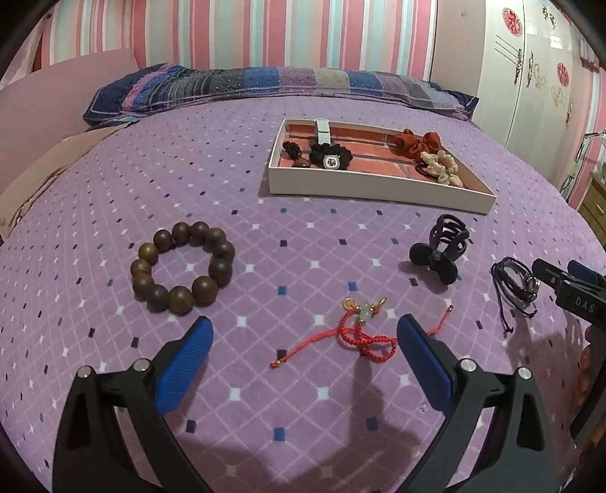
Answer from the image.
[request] Can you tell how far the point at [291, 333] is from the camera?
[reply] The point at [291, 333] sits about 14.7 centimeters away.
[request] Which sits in front relative to the camera, the point at [441, 253] or the point at [222, 372]?
[reply] The point at [222, 372], by the look of it.
[request] If you stretched a string from the point at [119, 294] straight to the point at [394, 62], how long would it be?
[reply] About 197.0 centimeters, straight-line.
